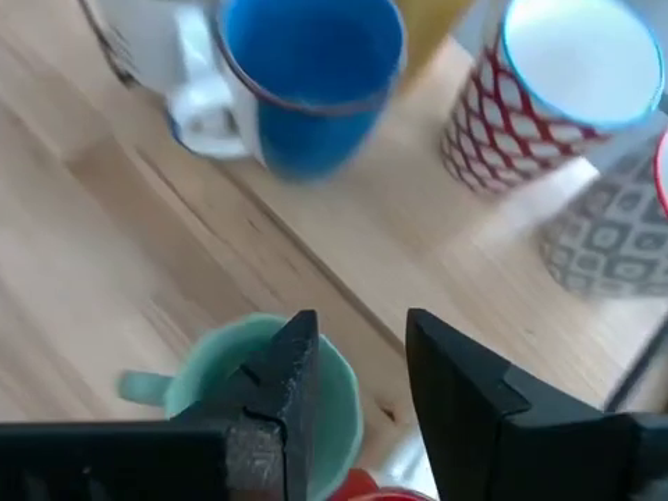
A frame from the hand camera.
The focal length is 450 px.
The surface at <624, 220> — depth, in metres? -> 0.22 metres
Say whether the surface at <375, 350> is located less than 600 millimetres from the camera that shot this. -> yep
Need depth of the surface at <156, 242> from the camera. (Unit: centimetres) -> 31 centimetres
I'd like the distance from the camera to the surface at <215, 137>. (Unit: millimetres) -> 251 millimetres
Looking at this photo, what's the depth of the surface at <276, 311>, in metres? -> 0.31 metres
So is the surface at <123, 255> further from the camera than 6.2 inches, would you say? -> yep
